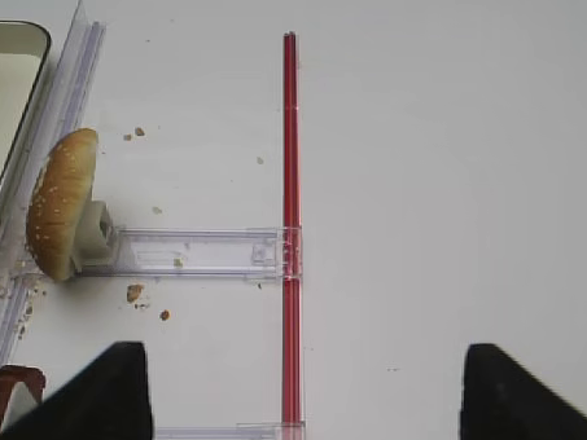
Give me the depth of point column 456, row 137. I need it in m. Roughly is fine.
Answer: About 0.48 m.
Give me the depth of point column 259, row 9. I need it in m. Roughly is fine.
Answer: About 0.57 m.
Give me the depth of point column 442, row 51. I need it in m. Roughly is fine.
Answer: About 0.55 m.
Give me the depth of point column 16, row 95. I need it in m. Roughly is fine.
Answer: About 0.49 m.
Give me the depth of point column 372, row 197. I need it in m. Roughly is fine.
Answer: About 0.44 m.
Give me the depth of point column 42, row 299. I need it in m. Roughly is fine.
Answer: About 0.39 m.
